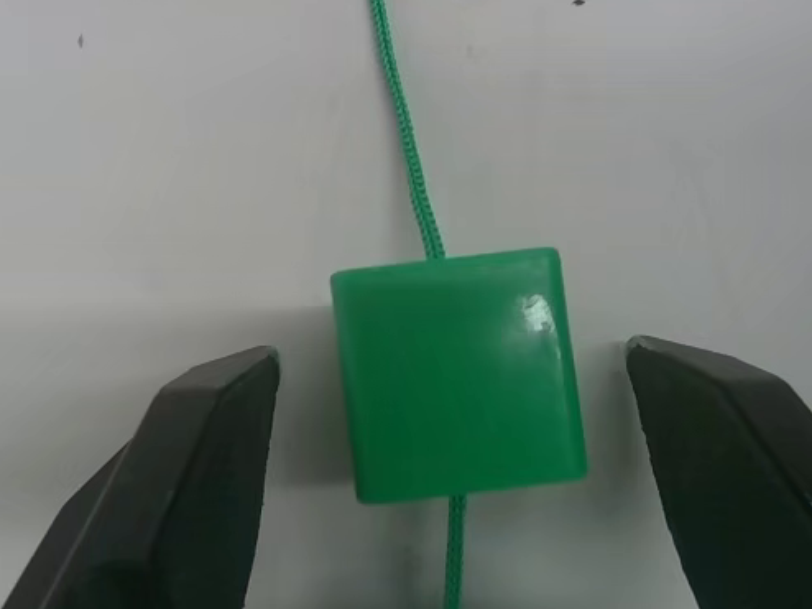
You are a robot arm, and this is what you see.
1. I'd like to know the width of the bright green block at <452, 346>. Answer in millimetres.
That'd be about 29 millimetres.
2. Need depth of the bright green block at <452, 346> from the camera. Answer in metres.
Looks like 0.081 metres.
